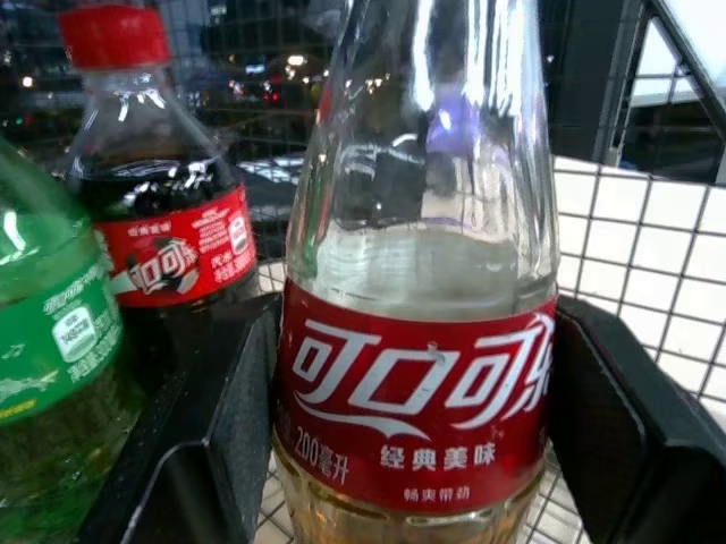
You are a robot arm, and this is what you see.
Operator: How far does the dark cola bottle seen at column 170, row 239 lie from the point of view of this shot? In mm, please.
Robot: 145
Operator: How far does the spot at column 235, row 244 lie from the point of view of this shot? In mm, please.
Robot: 164
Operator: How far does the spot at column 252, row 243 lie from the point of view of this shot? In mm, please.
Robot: 180
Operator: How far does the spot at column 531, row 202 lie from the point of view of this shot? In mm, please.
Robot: 70
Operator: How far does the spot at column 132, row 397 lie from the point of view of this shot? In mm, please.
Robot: 145
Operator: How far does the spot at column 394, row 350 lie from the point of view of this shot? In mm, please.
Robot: 66
